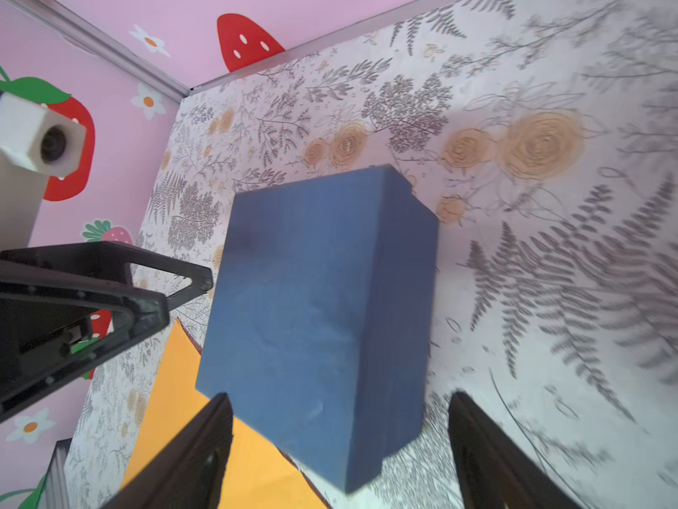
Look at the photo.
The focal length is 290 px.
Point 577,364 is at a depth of 13.4 centimeters.
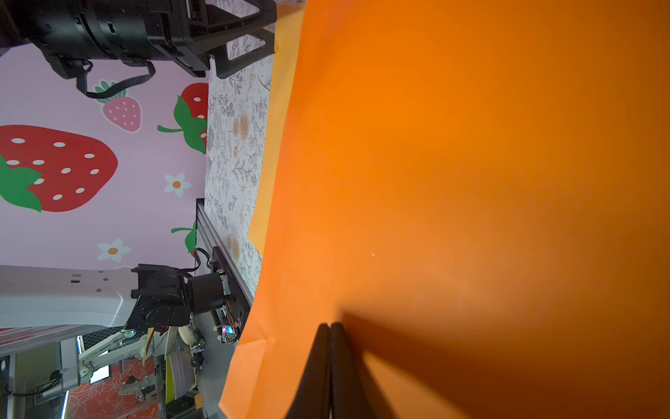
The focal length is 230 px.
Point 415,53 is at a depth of 6.7 centimeters.
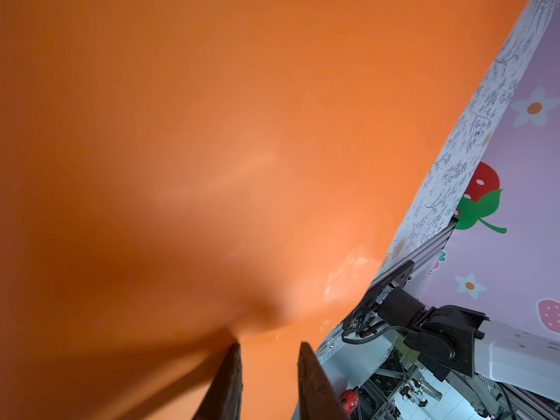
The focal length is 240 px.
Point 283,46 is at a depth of 4.7 centimeters.
